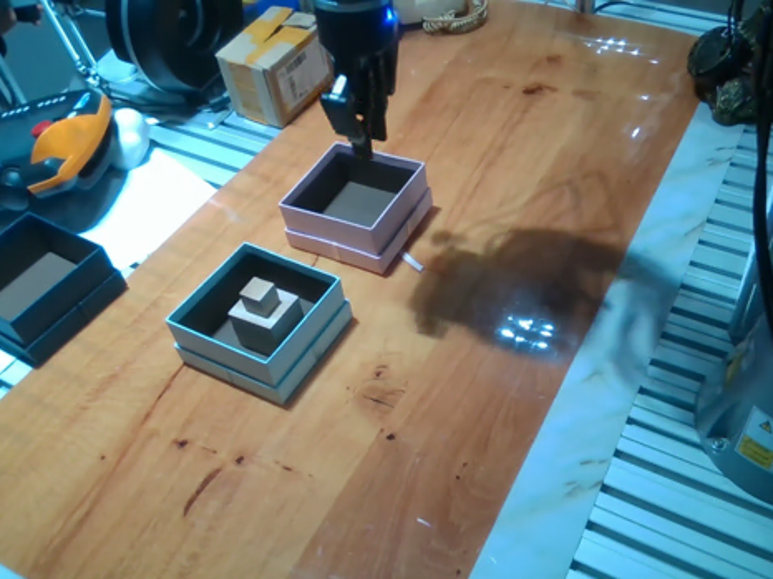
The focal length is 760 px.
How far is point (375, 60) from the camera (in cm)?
77.1
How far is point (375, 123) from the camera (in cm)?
84.5
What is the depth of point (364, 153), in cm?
81.5
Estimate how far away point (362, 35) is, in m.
0.71
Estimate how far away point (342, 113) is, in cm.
74.1
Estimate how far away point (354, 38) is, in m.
0.71
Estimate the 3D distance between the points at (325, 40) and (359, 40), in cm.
3.6
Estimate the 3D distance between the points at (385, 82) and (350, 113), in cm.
7.2
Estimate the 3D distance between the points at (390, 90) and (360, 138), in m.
0.07
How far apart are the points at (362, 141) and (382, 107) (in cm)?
5.3
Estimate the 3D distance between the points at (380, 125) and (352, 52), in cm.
13.1
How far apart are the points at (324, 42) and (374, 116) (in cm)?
12.4
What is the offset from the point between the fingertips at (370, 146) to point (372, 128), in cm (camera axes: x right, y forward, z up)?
0.1, 0.9, 2.2
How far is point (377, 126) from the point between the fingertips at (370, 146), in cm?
2.4
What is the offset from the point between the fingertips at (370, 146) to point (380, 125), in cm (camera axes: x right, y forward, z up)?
1.1, 0.1, 2.4
